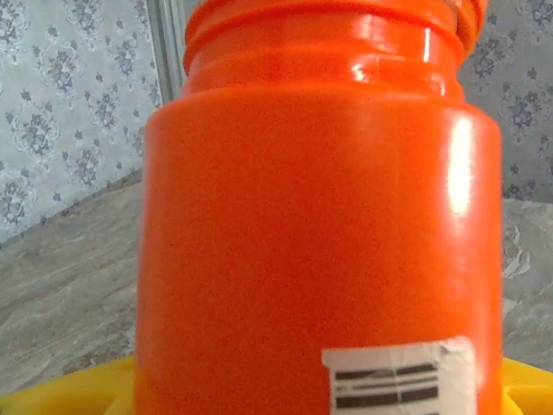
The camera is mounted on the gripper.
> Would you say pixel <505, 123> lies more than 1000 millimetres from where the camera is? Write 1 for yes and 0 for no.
0
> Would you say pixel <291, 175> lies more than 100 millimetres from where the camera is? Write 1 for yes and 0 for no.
0
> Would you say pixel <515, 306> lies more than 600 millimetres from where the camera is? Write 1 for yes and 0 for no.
0
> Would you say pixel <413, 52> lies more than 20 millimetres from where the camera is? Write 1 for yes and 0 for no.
1
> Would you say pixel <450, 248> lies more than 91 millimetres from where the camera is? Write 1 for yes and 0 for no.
0
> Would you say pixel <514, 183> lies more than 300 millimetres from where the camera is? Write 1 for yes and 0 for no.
1
